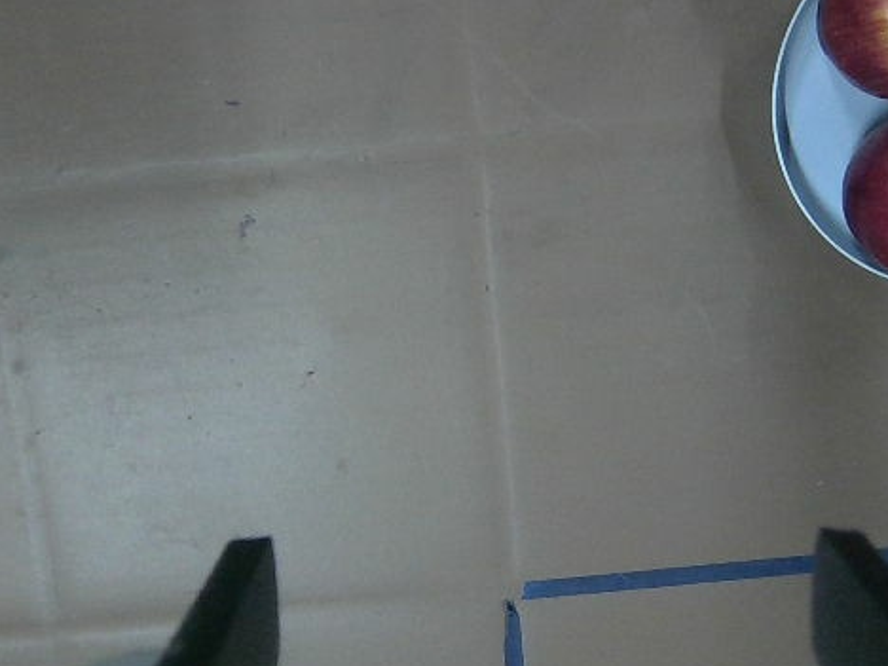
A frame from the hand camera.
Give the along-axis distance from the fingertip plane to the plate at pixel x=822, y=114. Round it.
28 centimeters from the fingertips.
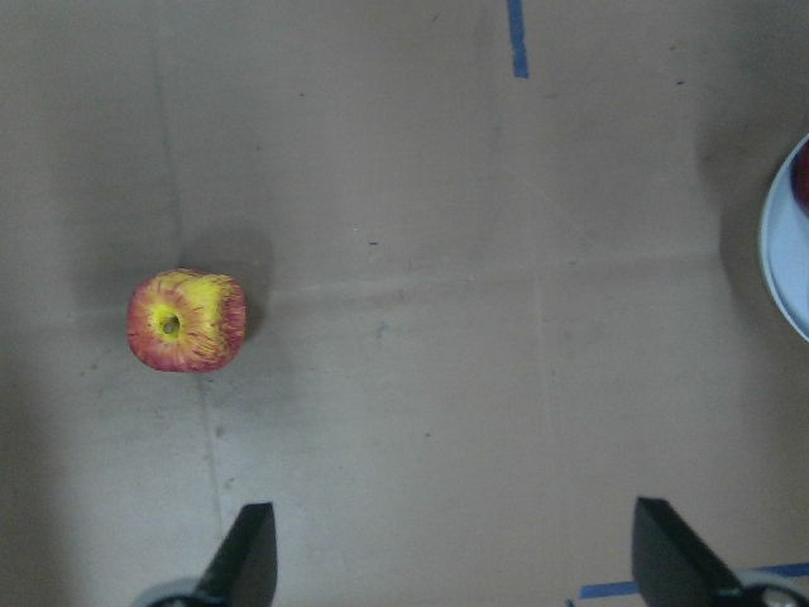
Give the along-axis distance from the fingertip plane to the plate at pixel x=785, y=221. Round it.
25 centimeters from the fingertips.
